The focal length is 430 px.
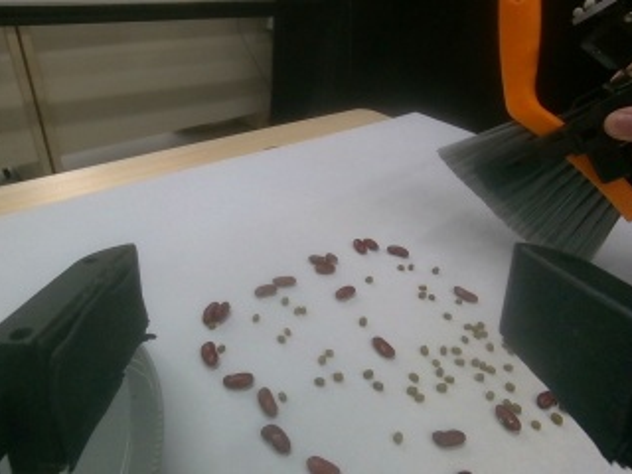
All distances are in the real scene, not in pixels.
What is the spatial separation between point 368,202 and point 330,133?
229 millimetres

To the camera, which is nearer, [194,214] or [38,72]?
[194,214]

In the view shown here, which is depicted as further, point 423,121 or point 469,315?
point 423,121

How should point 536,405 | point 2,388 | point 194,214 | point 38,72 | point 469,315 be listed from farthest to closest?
point 38,72 → point 194,214 → point 469,315 → point 536,405 → point 2,388

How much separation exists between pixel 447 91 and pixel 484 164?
30.11 inches

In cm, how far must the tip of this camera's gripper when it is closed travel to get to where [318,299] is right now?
18.5

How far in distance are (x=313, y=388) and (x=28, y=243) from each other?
242mm

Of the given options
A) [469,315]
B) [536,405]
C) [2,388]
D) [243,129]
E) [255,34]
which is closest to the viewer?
[2,388]

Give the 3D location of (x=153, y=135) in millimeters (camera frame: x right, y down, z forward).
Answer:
(-595, -371, 1515)

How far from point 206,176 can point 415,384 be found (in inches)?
11.29

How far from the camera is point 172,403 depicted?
0.710 feet

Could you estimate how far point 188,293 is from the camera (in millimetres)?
286

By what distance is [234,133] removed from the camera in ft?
5.623

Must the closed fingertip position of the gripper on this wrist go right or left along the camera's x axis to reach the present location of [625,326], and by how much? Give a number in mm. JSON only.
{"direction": "right", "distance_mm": 47}

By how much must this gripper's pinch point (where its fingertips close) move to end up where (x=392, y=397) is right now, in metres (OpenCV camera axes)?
(0.041, 0.080, 0.123)

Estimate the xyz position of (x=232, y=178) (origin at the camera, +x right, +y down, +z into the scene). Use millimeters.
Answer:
(-86, -59, 429)

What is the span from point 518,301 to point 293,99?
1570mm

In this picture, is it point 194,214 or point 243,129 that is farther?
point 243,129

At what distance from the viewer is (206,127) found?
164.9 cm

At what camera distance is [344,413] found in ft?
0.739

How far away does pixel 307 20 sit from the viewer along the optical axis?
1.400 meters

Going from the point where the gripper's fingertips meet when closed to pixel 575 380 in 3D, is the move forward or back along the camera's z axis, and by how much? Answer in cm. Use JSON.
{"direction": "back", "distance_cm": 3.4}

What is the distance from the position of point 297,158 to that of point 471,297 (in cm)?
25.3

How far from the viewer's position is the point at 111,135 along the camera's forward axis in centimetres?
141.9

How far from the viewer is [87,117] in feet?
4.403

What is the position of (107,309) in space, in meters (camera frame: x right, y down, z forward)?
(-0.039, 0.013, 0.076)

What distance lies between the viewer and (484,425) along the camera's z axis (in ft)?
0.752
